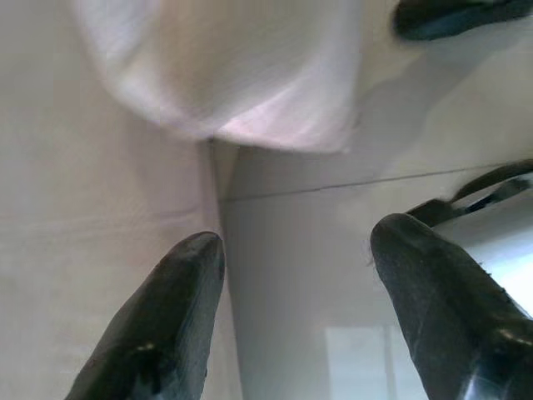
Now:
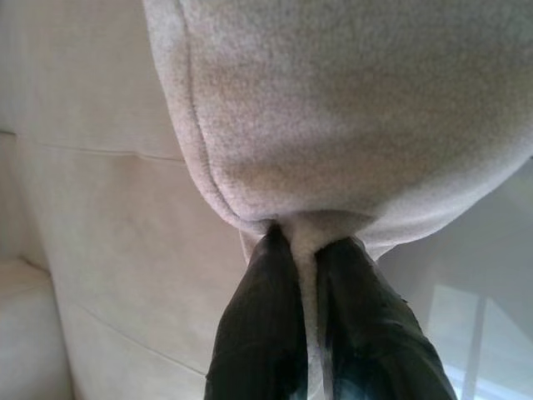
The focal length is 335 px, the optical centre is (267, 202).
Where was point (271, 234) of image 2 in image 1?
moved
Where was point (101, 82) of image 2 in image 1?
out of view
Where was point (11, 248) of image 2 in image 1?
out of view
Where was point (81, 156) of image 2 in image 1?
out of view
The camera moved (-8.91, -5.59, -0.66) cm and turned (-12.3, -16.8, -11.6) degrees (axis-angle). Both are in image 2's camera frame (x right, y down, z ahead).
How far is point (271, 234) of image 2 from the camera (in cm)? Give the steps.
Same point in image 1: it moved, so can't triangulate
Estimated depth ≈ 6.9 cm
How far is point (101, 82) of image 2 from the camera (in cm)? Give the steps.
Same point in image 1: out of view, so can't triangulate
Estimated depth ≈ 39.0 cm
